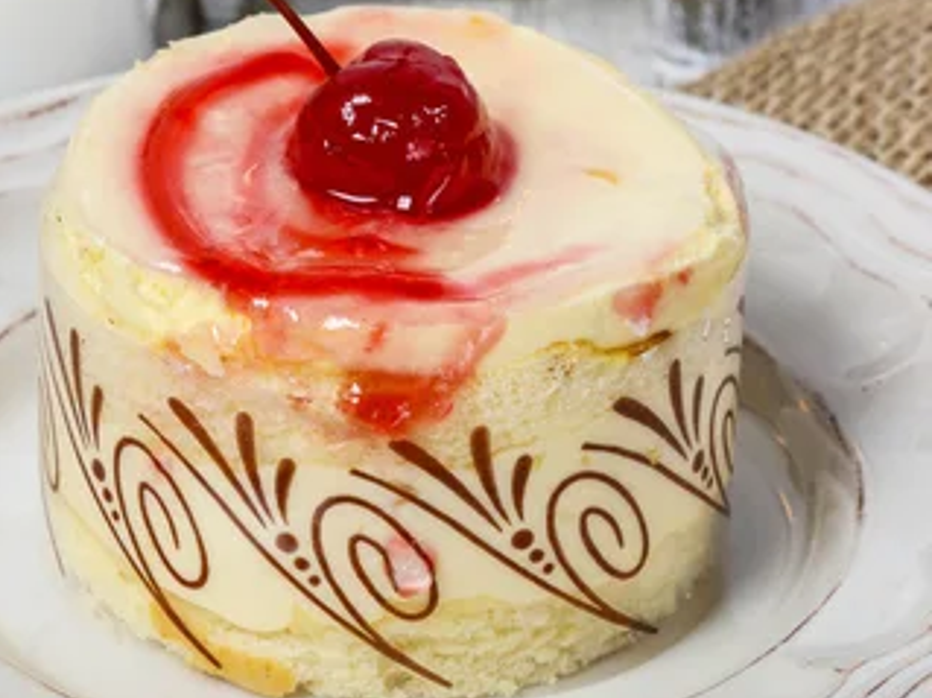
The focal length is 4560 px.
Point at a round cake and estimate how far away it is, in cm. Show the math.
Position in the image: (387, 357)
Endpoints: (48, 322), (731, 392)
Span in pixels = sqrt((731 - 48)**2 + (392 - 322)**2) = 687 px
Physical span ~ 8.0 cm
Depth = focal length * physical span / span in pixels = 4560 * 8.0 / 687 = 53.1 cm
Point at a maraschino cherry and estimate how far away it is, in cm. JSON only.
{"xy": [369, 109], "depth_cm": 53.0}
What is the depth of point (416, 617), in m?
0.531
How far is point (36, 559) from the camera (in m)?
0.564
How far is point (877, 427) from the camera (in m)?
0.569
